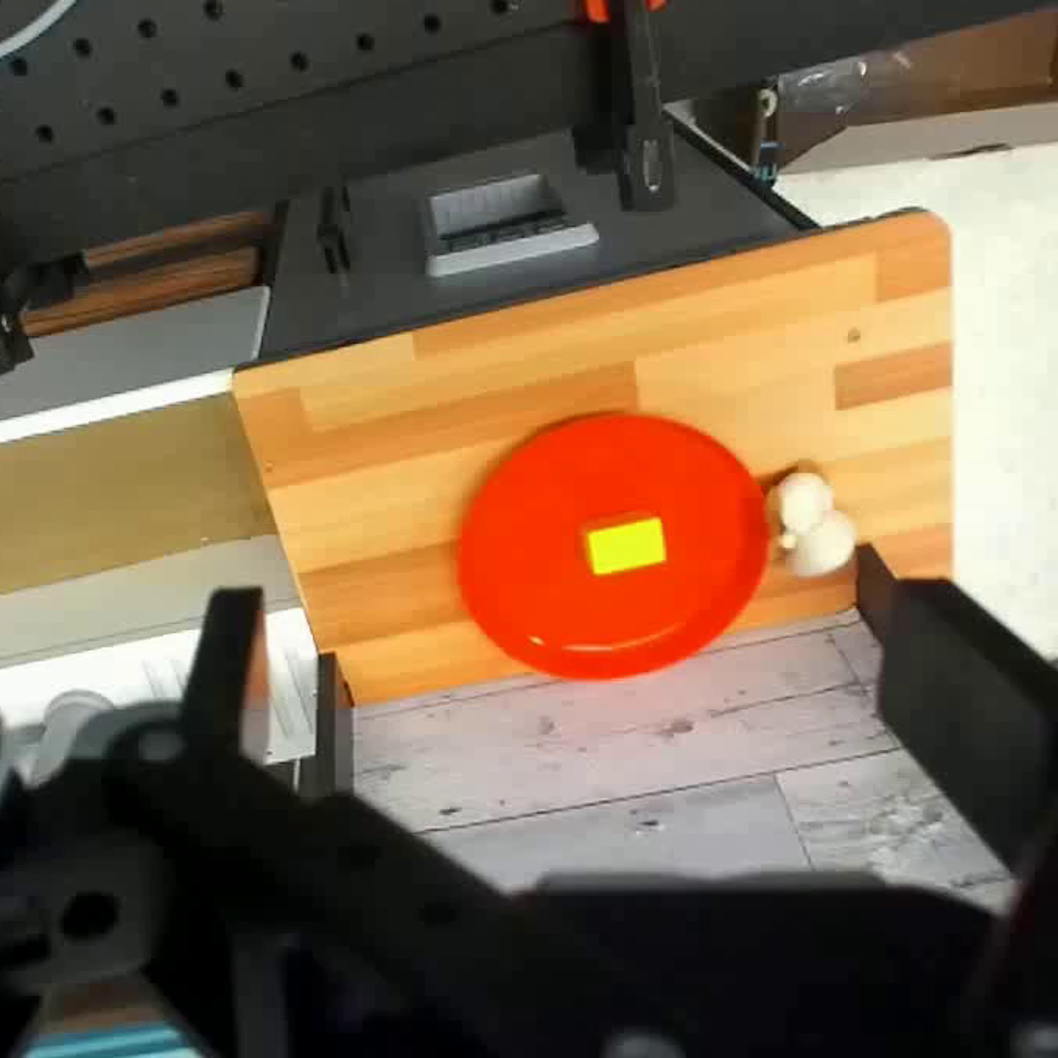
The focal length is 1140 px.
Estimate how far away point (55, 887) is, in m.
0.111
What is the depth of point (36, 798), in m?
0.110
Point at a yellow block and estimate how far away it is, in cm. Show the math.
Position in the image: (626, 546)
Opposite edges: (589, 554), (663, 539)
Size in pixels = √((663 − 589)² + (554 − 539)²) = 76 px
Physical size ≈ 4.6 cm
Distance = focal length × physical size / size in pixels = 1140 × 4.6 / 76 = 69.0 cm
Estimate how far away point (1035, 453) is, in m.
1.297
